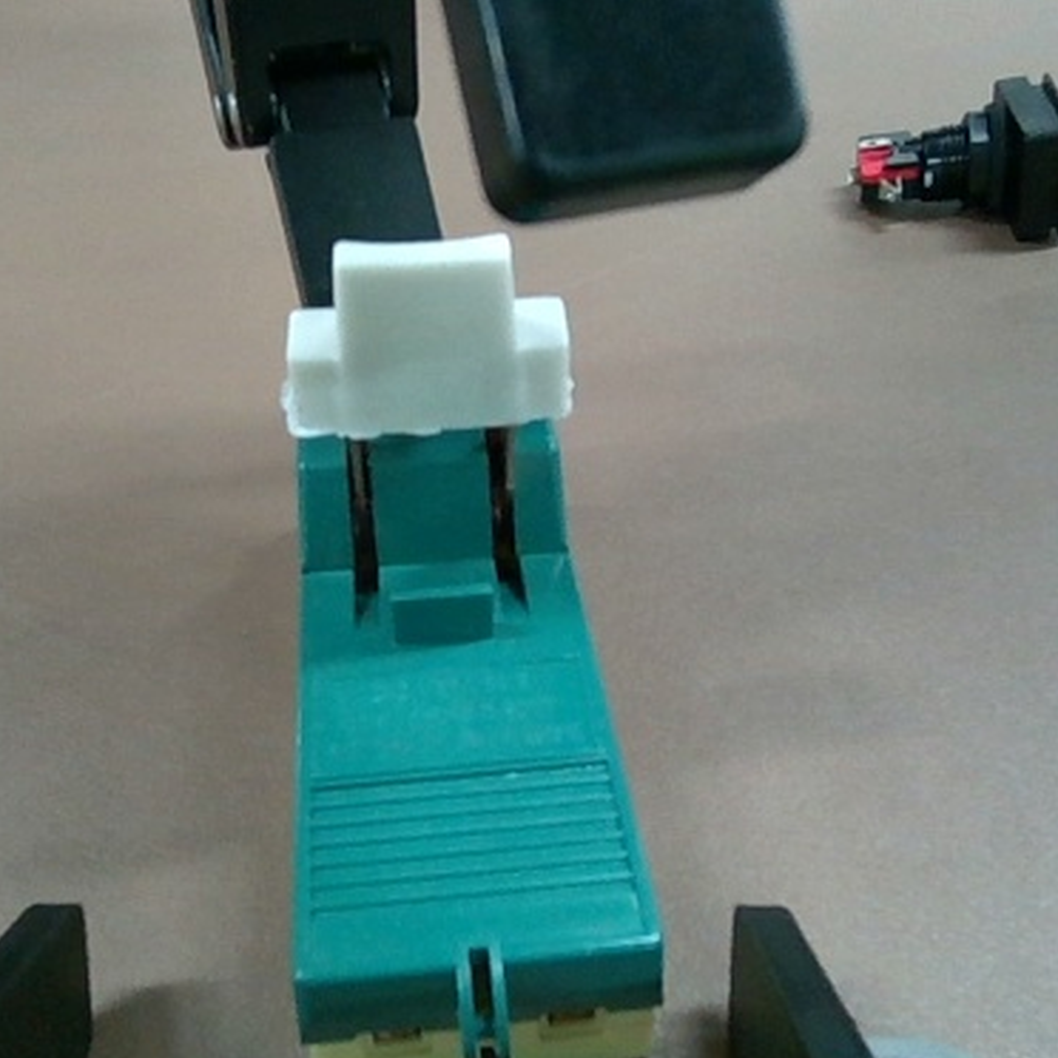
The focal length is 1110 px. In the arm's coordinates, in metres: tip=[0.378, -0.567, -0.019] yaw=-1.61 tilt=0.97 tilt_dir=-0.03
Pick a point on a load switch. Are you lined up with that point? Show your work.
Load switch: pixel (465, 814)
Spot straight below the gripper: (408, 972)
Offset right in the image ~ 0.010 m
Offset up in the image ~ 0.000 m
Image right, in the arm's axes = (cos(yaw), sin(yaw)) = (cos(-1.61), sin(-1.61)) = (-0.039, -0.999)
Image up, in the arm's axes = (-sin(yaw), cos(yaw)) = (0.999, -0.039)
Move = offset right * image right + offset up * image up = 0.010 * (-0.039, -0.999) + 0.000 * (0.999, -0.039) = (0.000, -0.010) m
Target = tip + move = (0.378, -0.567) + (0.000, -0.010) = (0.378, -0.577) m
Length of the move = sqrt(0.000**2 + (-0.010)**2) = 0.010 m
Lined up (within 0.02 m)? 0.010 < 0.02, so yes
